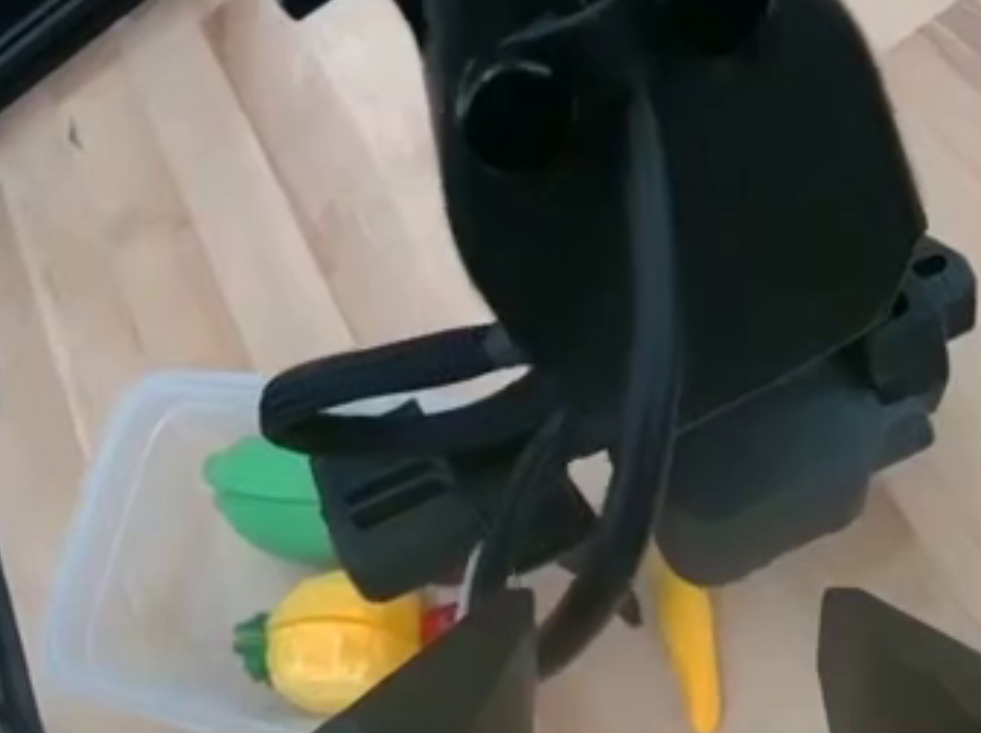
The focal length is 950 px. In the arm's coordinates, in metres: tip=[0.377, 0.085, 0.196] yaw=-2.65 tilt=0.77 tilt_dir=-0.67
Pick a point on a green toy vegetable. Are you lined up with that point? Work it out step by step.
Green toy vegetable: at (269, 504)
Where the gripper would land if lowered straight down: (877, 719)
Gap right in the image ≈ -0.193 m
Gap up in the image ≈ 0.073 m
Image right, in the arm's axes = (cos(yaw), sin(yaw)) = (cos(-2.65), sin(-2.65)) = (-0.882, -0.472)
Image up, in the arm's axes = (-sin(yaw), cos(yaw)) = (0.472, -0.882)
Move = gap right × image right + gap up × image up = -0.193 × (-0.882, -0.472) + 0.073 × (0.472, -0.882) = (0.205, 0.027) m
Goal = tip + move = (0.377, 0.085) + (0.205, 0.027) = (0.582, 0.112) m
Distance to move = √(0.205² + 0.027²) = 0.207 m
Lined up (within 0.02 m)? 0.207 ≥ 0.02, so no
